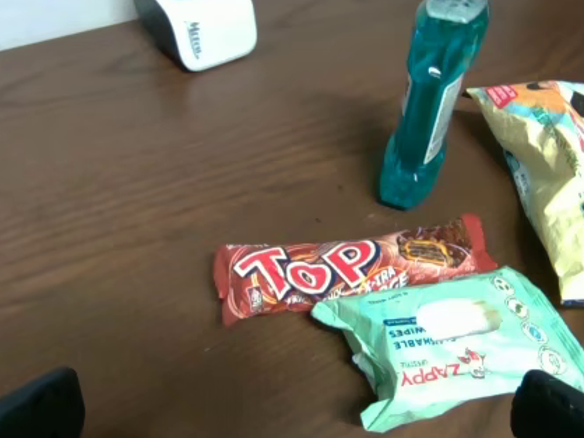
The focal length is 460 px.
how much do we shift the wrist sideways to center the fingers on the teal mouthwash bottle @ column 451, row 14
(in inches) Right 3.2 inches
For alignment with the white barcode scanner @ column 197, row 14, how should the TCP move across and up or down in its own frame (inches)? Left 3.5 inches; up 2.8 inches
how far do the fingers have to go forward to get to the red Top chocolate bar @ column 271, row 277
(in inches) 5.8 inches
Along the line the hand is pointing, how far ahead of the fingertips does the teal mouthwash bottle @ column 451, row 14 lie (inches)? 7.4 inches
L/R offset to the green wipes pack @ column 449, row 339 from the tips (inches)? Right 2.9 inches
